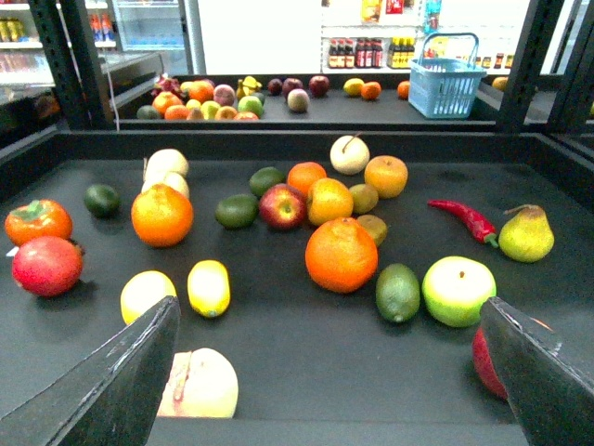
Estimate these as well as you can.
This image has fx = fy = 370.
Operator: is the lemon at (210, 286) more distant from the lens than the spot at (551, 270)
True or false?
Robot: false
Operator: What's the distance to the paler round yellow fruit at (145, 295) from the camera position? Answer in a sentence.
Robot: The camera is separated from the paler round yellow fruit at (145, 295) by 45.2 centimetres.
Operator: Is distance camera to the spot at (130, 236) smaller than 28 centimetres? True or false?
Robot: false
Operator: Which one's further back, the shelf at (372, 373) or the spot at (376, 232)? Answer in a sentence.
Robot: Comparing the shelf at (372, 373) with the spot at (376, 232), the object at greater depth is the spot at (376, 232).
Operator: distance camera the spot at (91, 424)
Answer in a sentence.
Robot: Looking through the camera, the spot at (91, 424) is about 6.4 centimetres away.
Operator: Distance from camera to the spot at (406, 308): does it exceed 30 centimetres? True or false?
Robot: true
